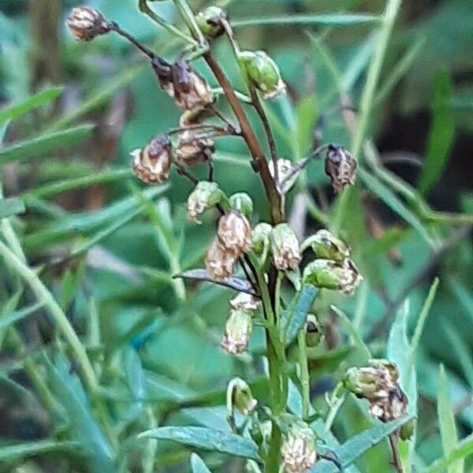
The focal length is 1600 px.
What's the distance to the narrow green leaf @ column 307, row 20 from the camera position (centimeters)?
14.8 centimeters
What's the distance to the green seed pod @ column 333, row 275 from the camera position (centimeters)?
10.9 centimeters
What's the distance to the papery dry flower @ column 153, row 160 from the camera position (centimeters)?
10.5 centimeters
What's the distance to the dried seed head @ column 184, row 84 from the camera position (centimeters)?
10.4 centimeters
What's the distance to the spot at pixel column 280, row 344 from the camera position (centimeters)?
10.9 centimeters
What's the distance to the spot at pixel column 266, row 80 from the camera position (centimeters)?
10.8 centimeters
